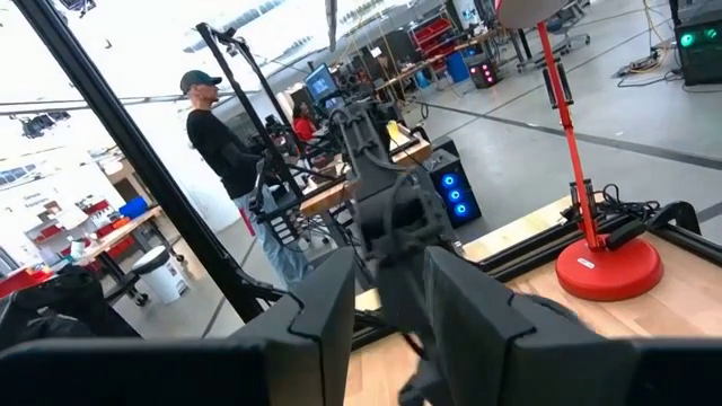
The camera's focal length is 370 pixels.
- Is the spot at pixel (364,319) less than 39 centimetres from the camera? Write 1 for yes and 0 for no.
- 0
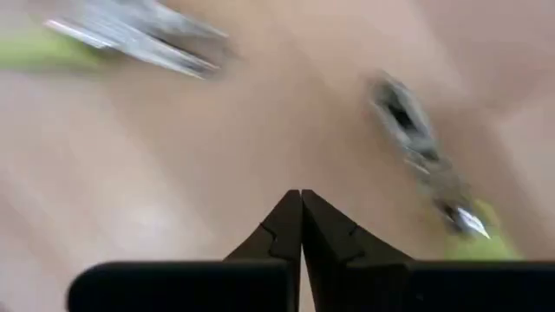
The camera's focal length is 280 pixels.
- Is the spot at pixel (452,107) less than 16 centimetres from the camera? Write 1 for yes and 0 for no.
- 1
